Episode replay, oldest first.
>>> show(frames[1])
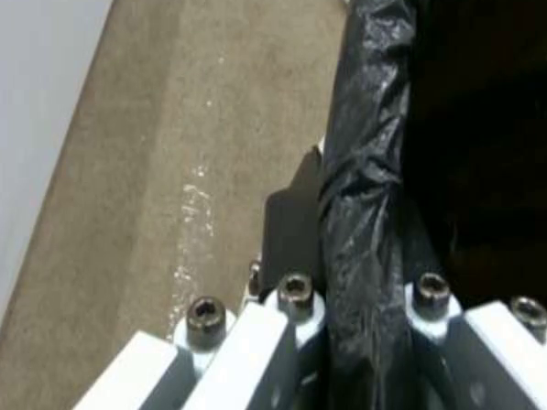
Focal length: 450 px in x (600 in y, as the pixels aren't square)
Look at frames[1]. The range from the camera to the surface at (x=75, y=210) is 660mm.
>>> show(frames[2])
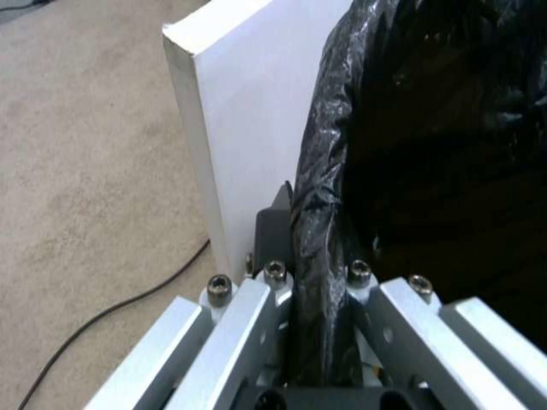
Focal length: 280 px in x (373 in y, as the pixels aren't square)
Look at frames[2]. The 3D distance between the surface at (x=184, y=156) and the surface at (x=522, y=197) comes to 640mm.
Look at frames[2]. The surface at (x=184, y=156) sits 687mm from the camera.
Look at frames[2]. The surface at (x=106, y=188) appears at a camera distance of 640mm.
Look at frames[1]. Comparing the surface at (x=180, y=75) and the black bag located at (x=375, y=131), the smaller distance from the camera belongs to the black bag located at (x=375, y=131).
